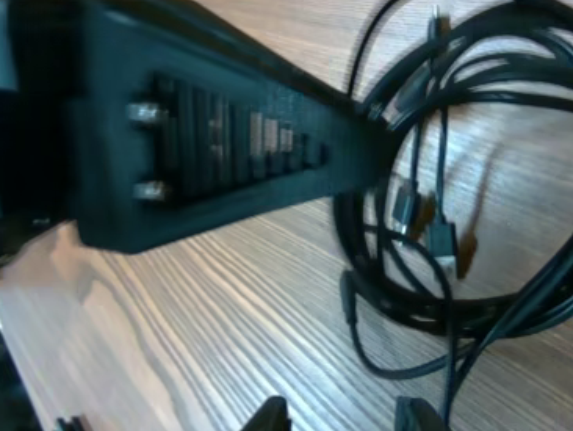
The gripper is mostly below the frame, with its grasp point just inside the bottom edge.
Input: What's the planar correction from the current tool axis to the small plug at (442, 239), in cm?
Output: It's 4.4 cm to the right and 3.3 cm down.
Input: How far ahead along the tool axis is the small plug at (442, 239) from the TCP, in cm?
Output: 15.2 cm in the pointing direction.
